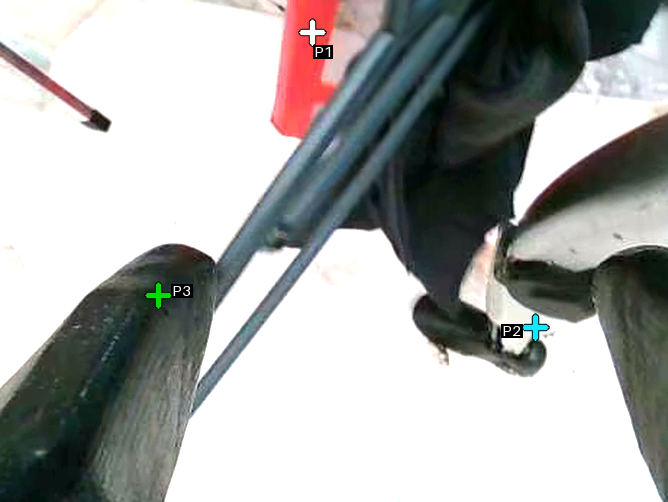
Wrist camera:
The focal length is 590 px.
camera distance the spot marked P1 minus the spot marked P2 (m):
0.170
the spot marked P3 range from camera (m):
0.078
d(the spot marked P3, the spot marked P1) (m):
0.681
